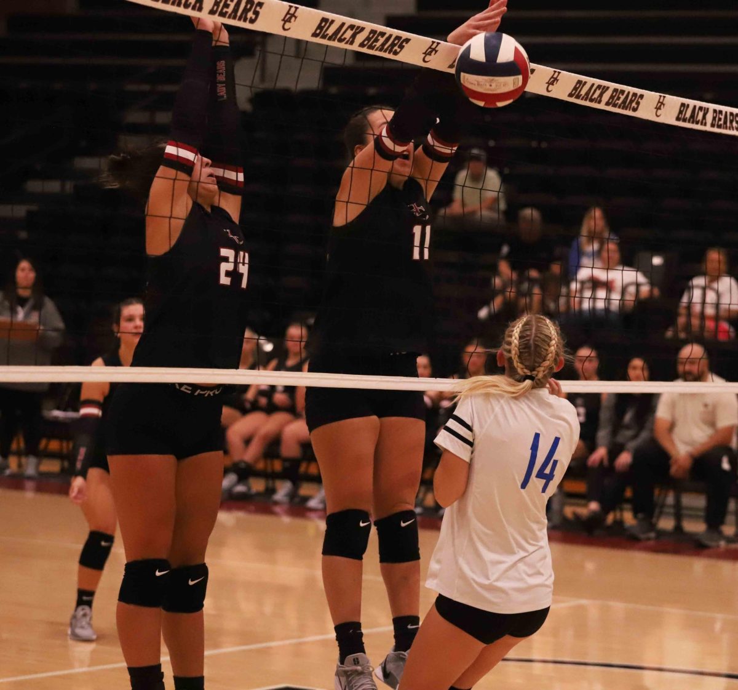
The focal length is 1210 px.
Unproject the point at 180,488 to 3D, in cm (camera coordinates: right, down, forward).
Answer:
(-62, 47, 399)

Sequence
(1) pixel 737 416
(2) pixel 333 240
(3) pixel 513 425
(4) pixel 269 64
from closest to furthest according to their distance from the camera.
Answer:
(3) pixel 513 425 → (2) pixel 333 240 → (1) pixel 737 416 → (4) pixel 269 64

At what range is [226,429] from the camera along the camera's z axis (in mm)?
12164

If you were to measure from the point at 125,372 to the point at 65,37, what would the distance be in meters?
12.7

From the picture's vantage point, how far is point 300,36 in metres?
4.30

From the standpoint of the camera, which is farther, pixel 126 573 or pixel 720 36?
pixel 720 36

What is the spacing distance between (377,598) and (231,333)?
353cm

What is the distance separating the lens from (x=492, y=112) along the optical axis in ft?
35.7

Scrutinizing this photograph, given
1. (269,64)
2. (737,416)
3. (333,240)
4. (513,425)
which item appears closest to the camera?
(513,425)

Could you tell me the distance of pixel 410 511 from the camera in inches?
177

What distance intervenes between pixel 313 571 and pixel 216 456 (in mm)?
4254

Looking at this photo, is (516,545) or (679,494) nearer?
(516,545)

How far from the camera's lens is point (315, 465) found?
41.3 feet

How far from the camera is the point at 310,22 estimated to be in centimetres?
435

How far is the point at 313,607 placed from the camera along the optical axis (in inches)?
273

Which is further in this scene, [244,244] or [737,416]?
[737,416]

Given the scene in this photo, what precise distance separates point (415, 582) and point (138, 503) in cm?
118

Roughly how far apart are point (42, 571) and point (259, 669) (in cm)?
297

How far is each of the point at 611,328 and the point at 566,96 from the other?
17.3 feet

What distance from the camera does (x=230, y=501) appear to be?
11727 mm

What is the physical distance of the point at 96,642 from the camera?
595 cm

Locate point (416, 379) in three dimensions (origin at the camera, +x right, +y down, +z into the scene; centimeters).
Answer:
(17, 13, 446)

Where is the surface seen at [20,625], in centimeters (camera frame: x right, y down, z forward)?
(-180, 145, 625)
